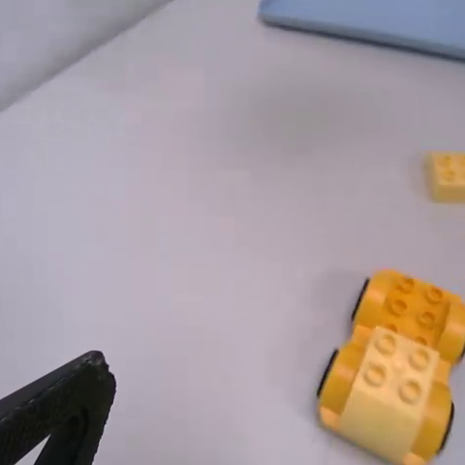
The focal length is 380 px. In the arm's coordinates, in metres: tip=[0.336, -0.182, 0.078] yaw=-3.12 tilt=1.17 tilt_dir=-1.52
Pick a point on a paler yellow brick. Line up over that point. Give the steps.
Paler yellow brick: at (387, 392)
Going straight down, the gripper lands at: (307, 462)
Error right in the image ≈ 0.037 m
Error up in the image ≈ 0.019 m
Image right, in the arm's axes = (cos(yaw), sin(yaw)) = (cos(-3.12), sin(-3.12)) = (-1.000, -0.022)
Image up, in the arm's axes = (-sin(yaw), cos(yaw)) = (0.022, -1.000)
Move = error right × image right + error up × image up = 0.037 × (-1.000, -0.022) + 0.019 × (0.022, -1.000) = (-0.037, -0.020) m
Target = tip + move = (0.336, -0.182) + (-0.037, -0.020) = (0.299, -0.202) m
Length of the move = √((-0.037)² + (-0.020)²) = 0.042 m
Lined up before moving (within 0.02 m)? 0.042 ≥ 0.02, so no
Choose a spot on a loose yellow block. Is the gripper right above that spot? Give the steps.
Loose yellow block: at (454, 176)
Going straight down, the gripper lands at: (307, 462)
Error right in the image ≈ 0.114 m
Error up in the image ≈ 0.176 m
Image right, in the arm's axes = (cos(yaw), sin(yaw)) = (cos(-3.12), sin(-3.12)) = (-1.000, -0.022)
Image up, in the arm's axes = (-sin(yaw), cos(yaw)) = (0.022, -1.000)
Move = error right × image right + error up × image up = 0.114 × (-1.000, -0.022) + 0.176 × (0.022, -1.000) = (-0.110, -0.179) m
Target = tip + move = (0.336, -0.182) + (-0.110, -0.179) = (0.226, -0.361) m
Length of the move = √((-0.110)² + (-0.179)²) = 0.210 m
Lined up (within 0.02 m)? 0.210 ≥ 0.02, so no
